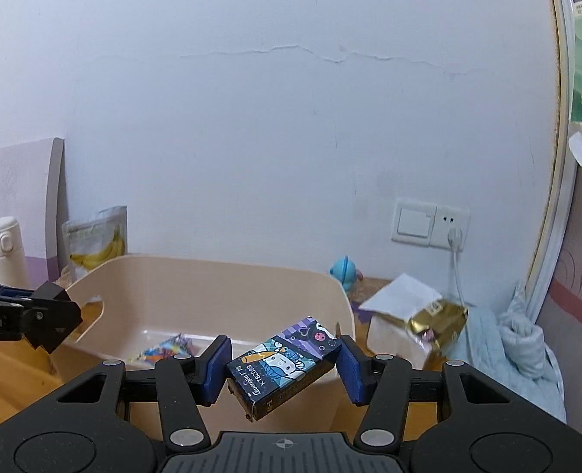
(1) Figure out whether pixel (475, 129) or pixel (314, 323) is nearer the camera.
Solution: pixel (314, 323)
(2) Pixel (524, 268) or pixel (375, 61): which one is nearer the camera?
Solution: pixel (375, 61)
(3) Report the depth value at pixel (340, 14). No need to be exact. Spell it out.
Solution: fifty-three centimetres
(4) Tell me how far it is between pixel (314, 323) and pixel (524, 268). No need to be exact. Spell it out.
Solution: seventy-seven centimetres
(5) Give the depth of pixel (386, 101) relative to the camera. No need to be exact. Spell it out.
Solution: fifty-eight centimetres
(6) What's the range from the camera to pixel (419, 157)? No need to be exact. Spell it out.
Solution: sixty centimetres
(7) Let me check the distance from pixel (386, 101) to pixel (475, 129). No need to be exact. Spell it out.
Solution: twenty centimetres
